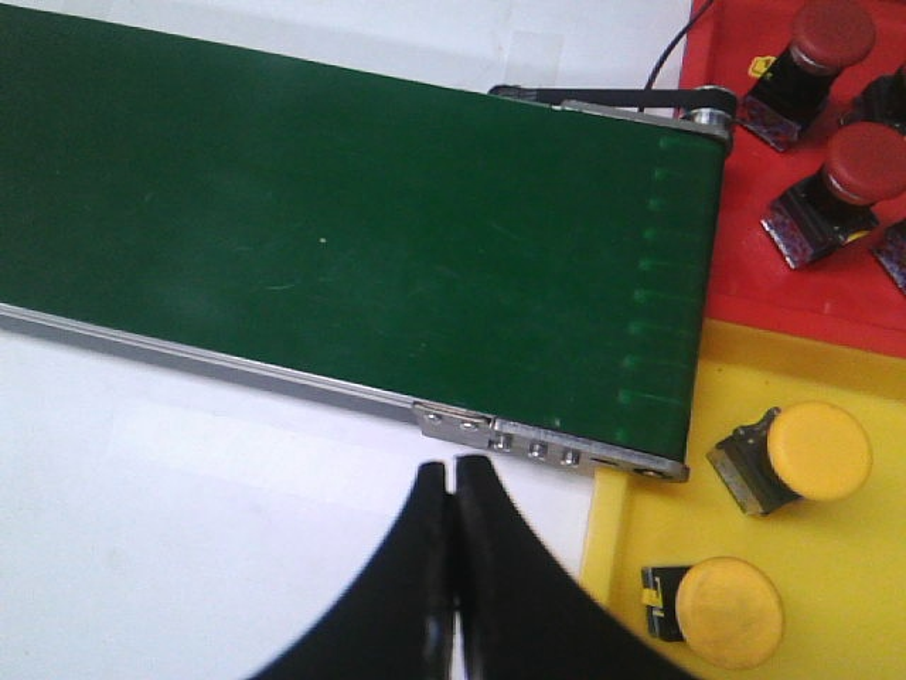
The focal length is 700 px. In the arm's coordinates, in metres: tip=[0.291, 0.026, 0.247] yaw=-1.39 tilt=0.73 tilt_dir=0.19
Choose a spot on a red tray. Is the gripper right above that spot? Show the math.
Red tray: at (841, 301)
Going straight down, the gripper lands at: (470, 563)
Gap right in the image ≈ 0.194 m
Gap up in the image ≈ 0.128 m
Image right, in the arm's axes = (cos(yaw), sin(yaw)) = (cos(-1.39), sin(-1.39)) = (0.180, -0.984)
Image up, in the arm's axes = (-sin(yaw), cos(yaw)) = (0.984, 0.180)
Move = gap right × image right + gap up × image up = 0.194 × (0.180, -0.984) + 0.128 × (0.984, 0.180) = (0.161, -0.168) m
Target = tip + move = (0.291, 0.026) + (0.161, -0.168) = (0.452, -0.142) m
Length of the move = √(0.161² + (-0.168)²) = 0.233 m
Lined up (within 0.02 m)? 0.233 ≥ 0.02, so no
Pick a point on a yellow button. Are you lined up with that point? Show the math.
Yellow button: at (728, 602)
Going straight down, the gripper lands at: (470, 563)
Gap right in the image ≈ 0.093 m
Gap up in the image ≈ -0.015 m
Image right, in the arm's axes = (cos(yaw), sin(yaw)) = (cos(-1.39), sin(-1.39)) = (0.180, -0.984)
Image up, in the arm's axes = (-sin(yaw), cos(yaw)) = (0.984, 0.180)
Move = gap right × image right + gap up × image up = 0.093 × (0.180, -0.984) + (-0.015) × (0.984, 0.180) = (0.002, -0.094) m
Target = tip + move = (0.291, 0.026) + (0.002, -0.094) = (0.293, -0.068) m
Length of the move = √(0.002² + (-0.094)²) = 0.094 m
Lined up (within 0.02 m)? 0.094 ≥ 0.02, so no
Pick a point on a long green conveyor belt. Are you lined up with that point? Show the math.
Long green conveyor belt: at (486, 262)
Going straight down, the gripper lands at: (470, 563)
Gap right in the image ≈ 0.010 m
Gap up in the image ≈ 0.124 m
Image right, in the arm's axes = (cos(yaw), sin(yaw)) = (cos(-1.39), sin(-1.39)) = (0.180, -0.984)
Image up, in the arm's axes = (-sin(yaw), cos(yaw)) = (0.984, 0.180)
Move = gap right × image right + gap up × image up = 0.010 × (0.180, -0.984) + 0.124 × (0.984, 0.180) = (0.124, 0.012) m
Target = tip + move = (0.291, 0.026) + (0.124, 0.012) = (0.415, 0.038) m
Length of the move = √(0.124² + 0.012²) = 0.125 m
Lined up (within 0.02 m)? 0.125 ≥ 0.02, so no
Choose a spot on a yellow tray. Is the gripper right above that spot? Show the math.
Yellow tray: at (831, 558)
Going straight down, the gripper lands at: (470, 563)
Gap right in the image ≈ 0.167 m
Gap up in the image ≈ 0.003 m
Image right, in the arm's axes = (cos(yaw), sin(yaw)) = (cos(-1.39), sin(-1.39)) = (0.180, -0.984)
Image up, in the arm's axes = (-sin(yaw), cos(yaw)) = (0.984, 0.180)
Move = gap right × image right + gap up × image up = 0.167 × (0.180, -0.984) + 0.003 × (0.984, 0.180) = (0.033, -0.164) m
Target = tip + move = (0.291, 0.026) + (0.033, -0.164) = (0.324, -0.138) m
Length of the move = √(0.033² + (-0.164)²) = 0.167 m
Lined up (within 0.02 m)? 0.167 ≥ 0.02, so no
